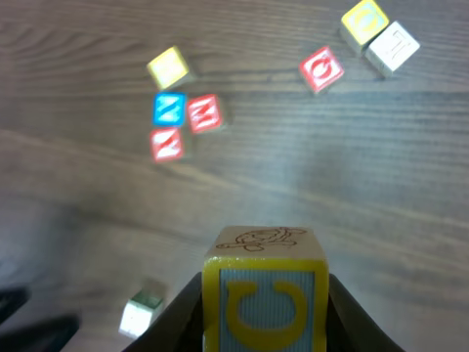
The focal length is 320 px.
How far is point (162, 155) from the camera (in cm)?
31.4
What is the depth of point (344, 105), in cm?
30.8
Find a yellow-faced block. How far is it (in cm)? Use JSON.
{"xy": [265, 274], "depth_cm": 7.5}
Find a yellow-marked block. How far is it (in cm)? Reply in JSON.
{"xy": [167, 67], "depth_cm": 30.6}
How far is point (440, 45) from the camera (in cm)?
28.9
